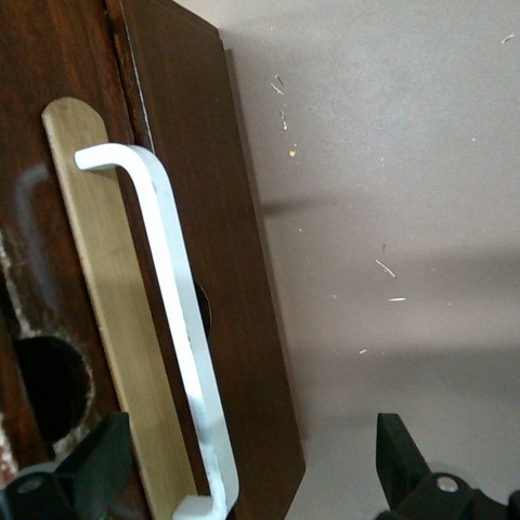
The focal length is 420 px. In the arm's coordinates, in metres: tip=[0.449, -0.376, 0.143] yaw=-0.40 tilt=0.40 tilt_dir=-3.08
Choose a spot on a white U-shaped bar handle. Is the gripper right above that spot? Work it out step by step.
White U-shaped bar handle: at (174, 324)
Where the gripper would land: (341, 298)
Gap right in the image ≈ -0.029 m
Gap up in the image ≈ 0.040 m, after correcting for the viewing angle (in raw pixels, the point is below the landing spot)
Image right, in the arm's axes = (cos(yaw), sin(yaw)) = (cos(-0.40), sin(-0.40)) = (0.921, -0.389)
Image up, in the arm's axes = (-sin(yaw), cos(yaw)) = (0.389, 0.921)
Move = gap right · image right + gap up · image up = -0.029 · (0.921, -0.389) + 0.040 · (0.389, 0.921) = (-0.011, 0.048) m
New position = tip + move = (0.449, -0.376) + (-0.011, 0.048) = (0.438, -0.328) m
Length of the move = √((-0.011)² + 0.048²) = 0.049 m
Lined up (within 0.02 m)? 0.049 ≥ 0.02, so no
